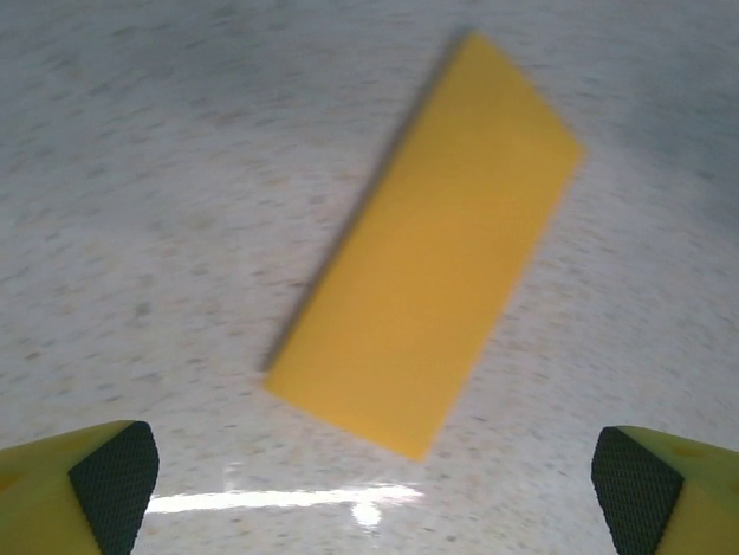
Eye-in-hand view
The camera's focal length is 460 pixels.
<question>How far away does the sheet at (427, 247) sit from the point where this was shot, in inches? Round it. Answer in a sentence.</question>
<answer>I'd say 9 inches.</answer>
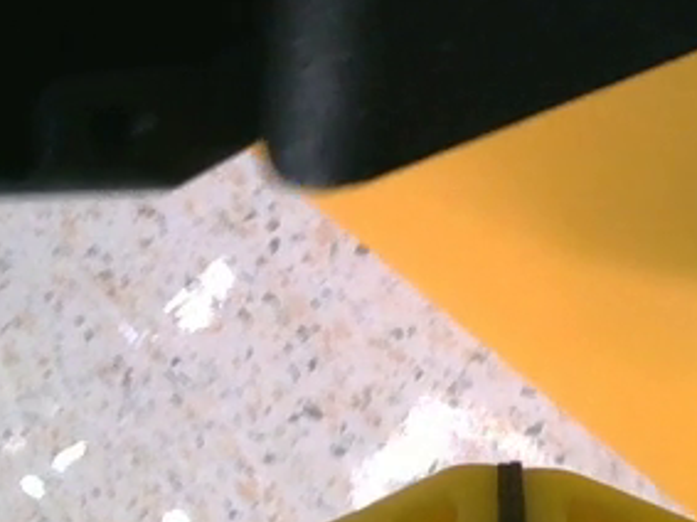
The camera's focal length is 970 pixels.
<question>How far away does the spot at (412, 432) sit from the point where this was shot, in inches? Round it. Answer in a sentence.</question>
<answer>I'd say 6 inches.</answer>
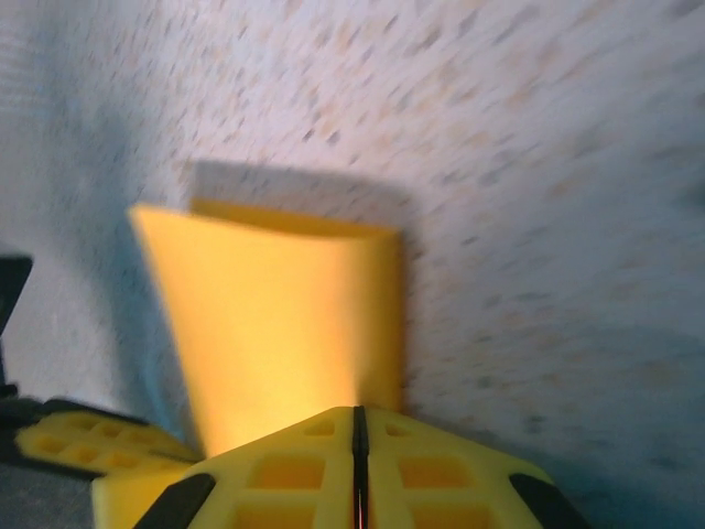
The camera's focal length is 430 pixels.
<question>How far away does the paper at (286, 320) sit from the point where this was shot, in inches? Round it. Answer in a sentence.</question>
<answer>I'd say 4 inches.</answer>
